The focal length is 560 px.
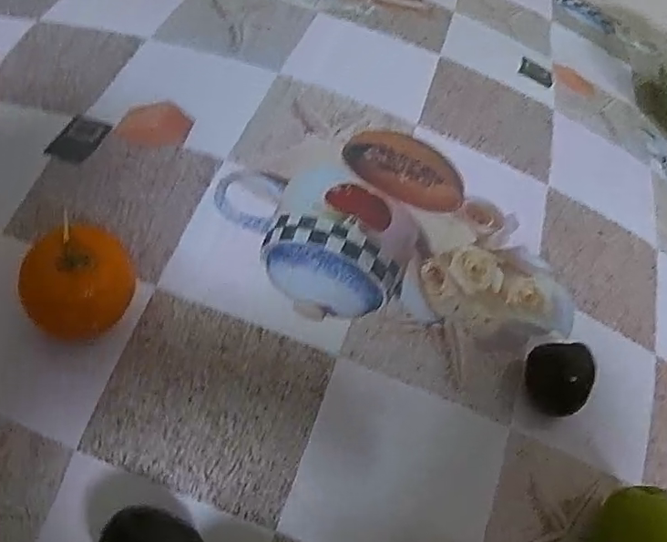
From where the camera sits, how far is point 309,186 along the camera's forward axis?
8.61 inches

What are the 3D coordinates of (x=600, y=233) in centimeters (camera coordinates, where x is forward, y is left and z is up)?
(24.5, -12.5, 2.4)

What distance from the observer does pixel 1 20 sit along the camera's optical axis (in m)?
0.247

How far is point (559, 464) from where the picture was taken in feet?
0.602

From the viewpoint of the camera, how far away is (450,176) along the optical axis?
0.239 meters

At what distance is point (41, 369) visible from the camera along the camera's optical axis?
0.161m

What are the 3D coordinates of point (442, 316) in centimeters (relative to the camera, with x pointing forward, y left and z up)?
(20.2, -4.0, -1.6)

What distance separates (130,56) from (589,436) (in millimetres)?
256

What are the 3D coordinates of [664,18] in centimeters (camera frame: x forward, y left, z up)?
(37.9, -27.5, 23.0)

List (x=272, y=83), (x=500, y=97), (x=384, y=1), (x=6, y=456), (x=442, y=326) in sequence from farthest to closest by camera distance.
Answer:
(x=384, y=1), (x=500, y=97), (x=272, y=83), (x=442, y=326), (x=6, y=456)

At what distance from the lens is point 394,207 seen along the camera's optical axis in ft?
0.731

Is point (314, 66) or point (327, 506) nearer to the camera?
point (327, 506)

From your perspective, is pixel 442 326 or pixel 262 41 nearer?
pixel 442 326

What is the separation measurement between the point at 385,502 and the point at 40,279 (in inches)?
4.94

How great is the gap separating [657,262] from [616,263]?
3.1 centimetres

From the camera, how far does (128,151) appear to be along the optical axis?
8.33 inches

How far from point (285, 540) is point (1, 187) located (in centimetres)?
17.1

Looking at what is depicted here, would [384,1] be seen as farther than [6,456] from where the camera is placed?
Yes

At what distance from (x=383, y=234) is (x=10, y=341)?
139 mm

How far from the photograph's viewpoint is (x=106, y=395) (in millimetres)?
162

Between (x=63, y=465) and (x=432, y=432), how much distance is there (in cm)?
12.0

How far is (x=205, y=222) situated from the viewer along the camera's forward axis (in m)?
0.201

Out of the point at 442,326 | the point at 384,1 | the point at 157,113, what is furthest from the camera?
the point at 384,1
